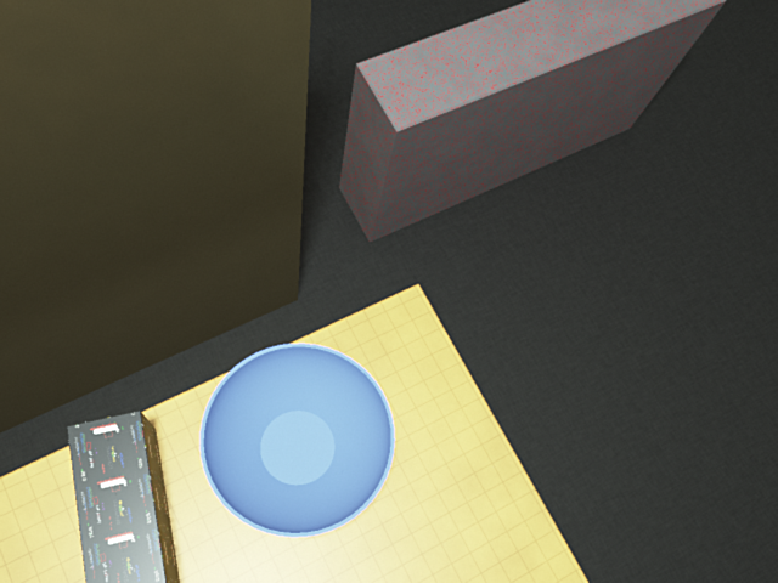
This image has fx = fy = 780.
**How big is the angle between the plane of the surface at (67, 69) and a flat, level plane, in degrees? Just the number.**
90

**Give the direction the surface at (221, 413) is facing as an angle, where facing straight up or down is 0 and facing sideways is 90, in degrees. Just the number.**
58

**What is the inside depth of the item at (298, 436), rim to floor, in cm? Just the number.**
6.7

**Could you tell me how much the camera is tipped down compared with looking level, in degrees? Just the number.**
68

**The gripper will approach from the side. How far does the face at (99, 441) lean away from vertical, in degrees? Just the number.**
90

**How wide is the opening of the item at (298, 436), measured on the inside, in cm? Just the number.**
18.4

